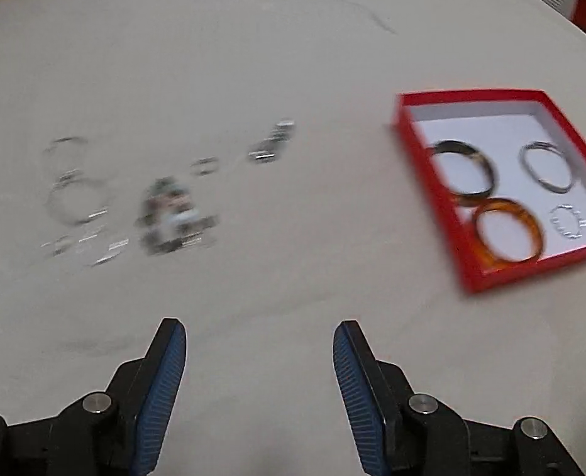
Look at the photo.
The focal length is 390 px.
If I'm looking through this camera, how far away is the spot at [175, 16]?
1) 28.9 centimetres
2) 107.8 centimetres
3) 55.8 centimetres
Answer: 3
From where this photo was taken, how far away is the spot at [444, 29]?
1) 52.3 centimetres
2) 18.3 centimetres
3) 30.9 centimetres
Answer: 1
Estimate the distance between the camera and the watch at [272, 144].
1) 64.8 centimetres
2) 36.9 centimetres
3) 199.6 centimetres
4) 113.7 centimetres
Answer: 2
If I'm looking through this camera, how far away is the spot at [221, 274]?
1) 29.3 centimetres
2) 16.2 centimetres
Answer: 1
Farther one, the red box at [536, 269] or the spot at [513, 50]?
1) the spot at [513, 50]
2) the red box at [536, 269]
Answer: 1
Determine whether the spot at [572, 95] is positioned at a distance of less than 29 centimetres from the camera.
1) Yes
2) No
Answer: 2
The spot at [370, 420] closer than the spot at [317, 329]?
1) No
2) Yes
Answer: 2
